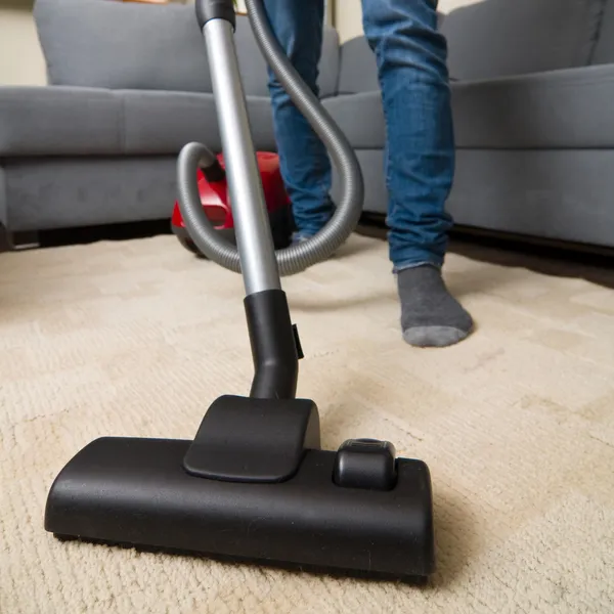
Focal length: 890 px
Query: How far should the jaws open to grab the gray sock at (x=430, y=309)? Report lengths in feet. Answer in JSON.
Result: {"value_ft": 0.3}
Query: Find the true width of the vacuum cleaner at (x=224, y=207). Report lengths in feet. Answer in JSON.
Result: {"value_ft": 0.9}
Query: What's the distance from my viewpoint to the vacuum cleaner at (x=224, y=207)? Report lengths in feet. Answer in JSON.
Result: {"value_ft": 6.5}
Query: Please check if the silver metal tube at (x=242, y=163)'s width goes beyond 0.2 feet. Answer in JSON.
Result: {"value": false}
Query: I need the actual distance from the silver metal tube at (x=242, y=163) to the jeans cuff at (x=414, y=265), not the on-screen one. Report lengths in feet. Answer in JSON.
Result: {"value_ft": 1.6}
